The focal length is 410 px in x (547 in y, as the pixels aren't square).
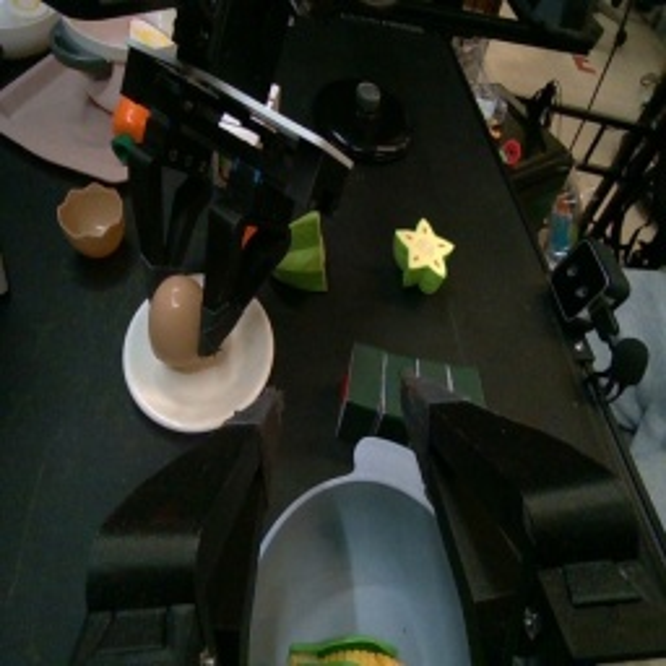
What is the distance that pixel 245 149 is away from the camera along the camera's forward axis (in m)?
0.209

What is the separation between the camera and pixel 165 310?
267 millimetres

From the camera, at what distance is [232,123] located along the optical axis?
0.689ft

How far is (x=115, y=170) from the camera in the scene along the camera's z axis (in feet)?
1.274

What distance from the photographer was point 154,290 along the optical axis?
270 millimetres

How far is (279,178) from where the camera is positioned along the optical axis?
211 millimetres
